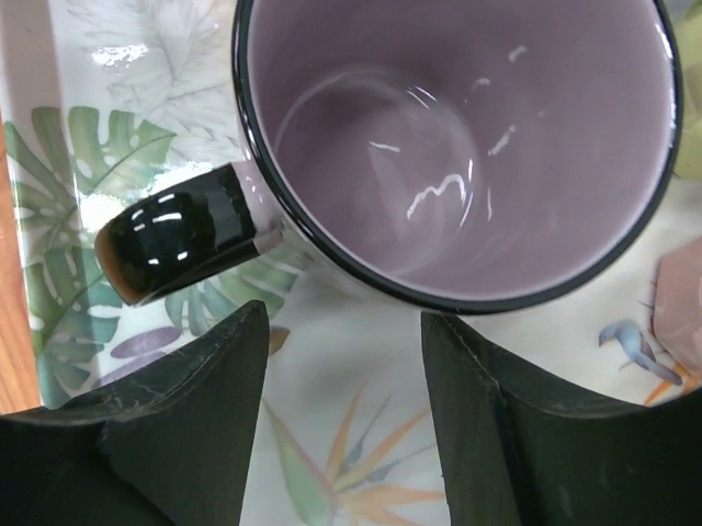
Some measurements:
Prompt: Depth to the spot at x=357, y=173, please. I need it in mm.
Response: Around 158 millimetres

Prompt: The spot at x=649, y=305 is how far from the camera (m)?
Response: Around 0.193 metres

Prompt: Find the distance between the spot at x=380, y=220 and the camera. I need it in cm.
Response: Around 15.8 centimetres

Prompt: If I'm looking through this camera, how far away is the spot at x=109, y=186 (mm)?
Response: Around 154 millimetres

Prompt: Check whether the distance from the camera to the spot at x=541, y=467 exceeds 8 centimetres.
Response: No

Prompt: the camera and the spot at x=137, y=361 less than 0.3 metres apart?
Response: Yes

